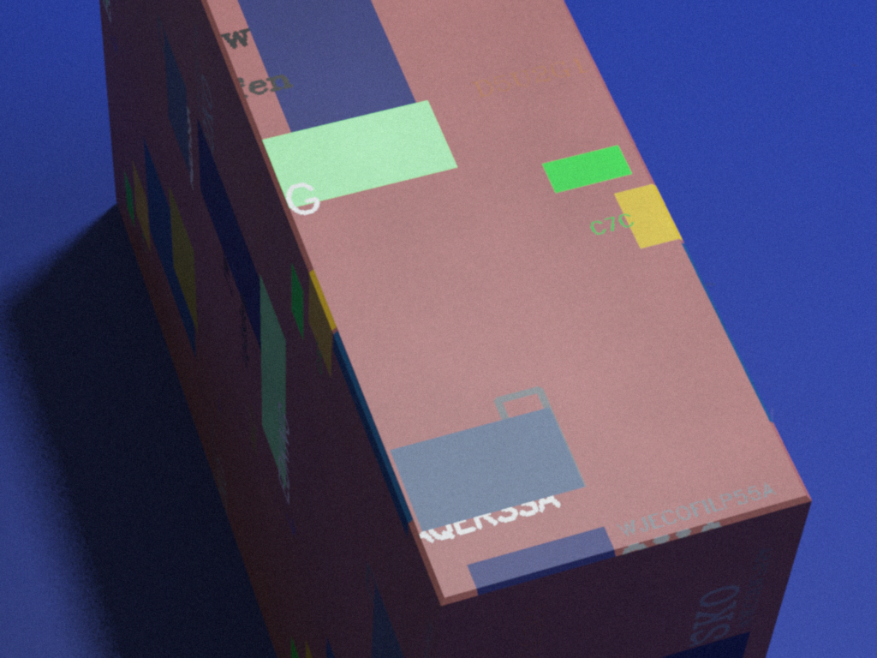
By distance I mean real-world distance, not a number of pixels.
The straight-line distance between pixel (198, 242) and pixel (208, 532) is 8.6 cm.
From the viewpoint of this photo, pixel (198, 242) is 56.1 cm away.
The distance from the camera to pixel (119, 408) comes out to 63.7 cm.
